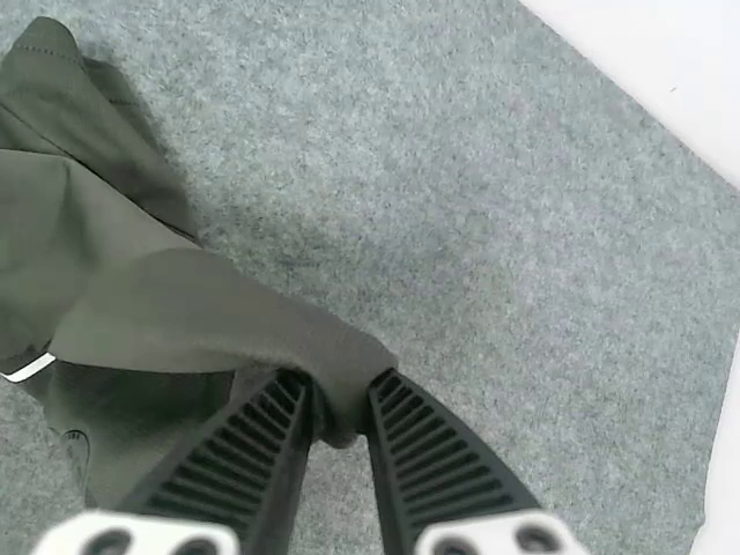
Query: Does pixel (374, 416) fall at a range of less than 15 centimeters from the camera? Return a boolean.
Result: True
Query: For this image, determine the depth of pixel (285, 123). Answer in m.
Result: Roughly 0.317 meters
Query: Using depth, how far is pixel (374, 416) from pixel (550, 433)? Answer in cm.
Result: Roughly 31.9 centimeters
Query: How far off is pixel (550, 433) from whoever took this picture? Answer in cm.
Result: Roughly 38.9 centimeters
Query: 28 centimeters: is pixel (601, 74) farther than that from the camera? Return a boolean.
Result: True
